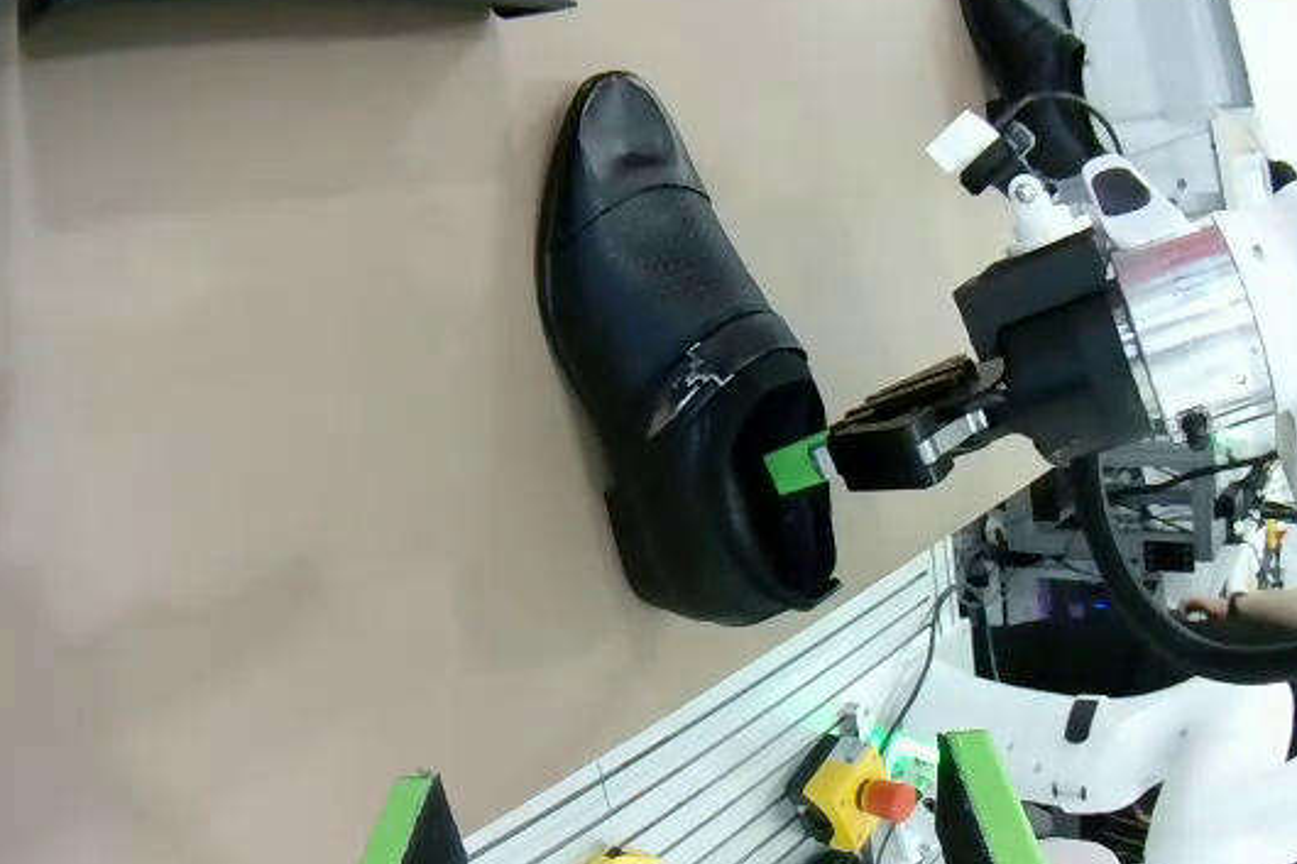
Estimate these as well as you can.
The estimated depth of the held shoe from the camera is 382 mm.
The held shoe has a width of 103 mm.
